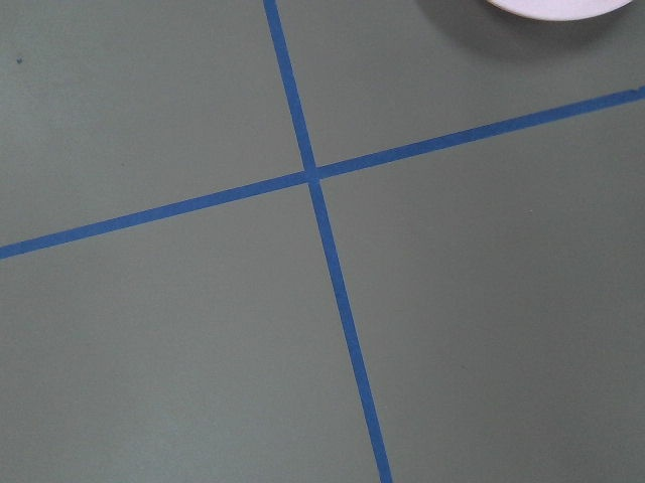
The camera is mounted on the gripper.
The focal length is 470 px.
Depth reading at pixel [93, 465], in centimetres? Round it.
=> 41cm.
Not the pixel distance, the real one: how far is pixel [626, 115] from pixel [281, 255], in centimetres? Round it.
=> 31cm.
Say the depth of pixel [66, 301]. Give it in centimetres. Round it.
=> 41cm.
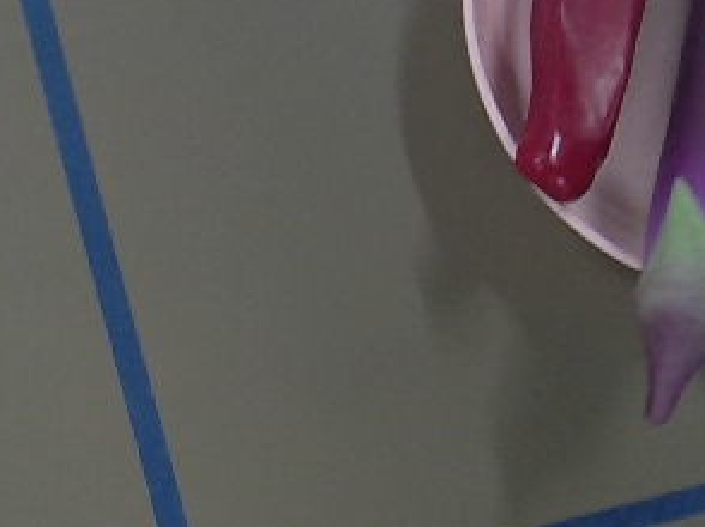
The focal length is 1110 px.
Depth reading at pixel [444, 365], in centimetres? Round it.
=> 40cm.
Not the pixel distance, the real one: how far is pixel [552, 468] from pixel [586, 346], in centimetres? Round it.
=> 5cm.
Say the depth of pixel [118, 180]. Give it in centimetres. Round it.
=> 39cm.
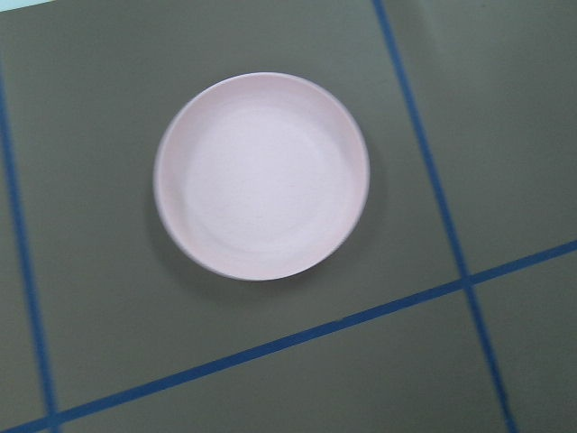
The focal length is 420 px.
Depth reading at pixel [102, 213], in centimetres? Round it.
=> 41cm.
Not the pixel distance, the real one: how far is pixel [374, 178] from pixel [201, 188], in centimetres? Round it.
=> 18cm.
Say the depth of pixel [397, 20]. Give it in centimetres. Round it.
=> 47cm.
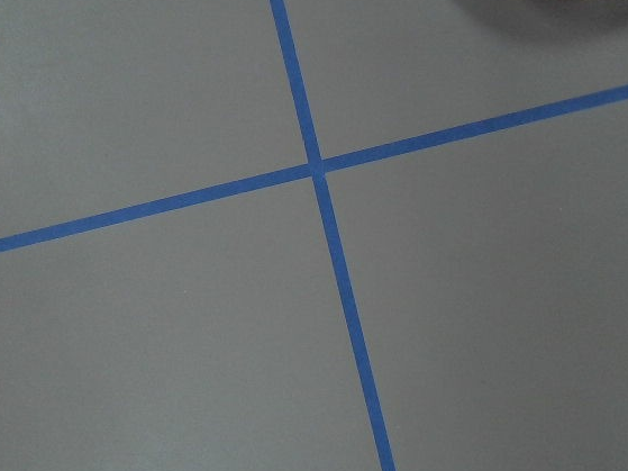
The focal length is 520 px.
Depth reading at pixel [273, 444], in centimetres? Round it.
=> 41cm.
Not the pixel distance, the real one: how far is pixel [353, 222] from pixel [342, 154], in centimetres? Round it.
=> 5cm.
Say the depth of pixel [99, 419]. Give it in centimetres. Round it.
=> 41cm.
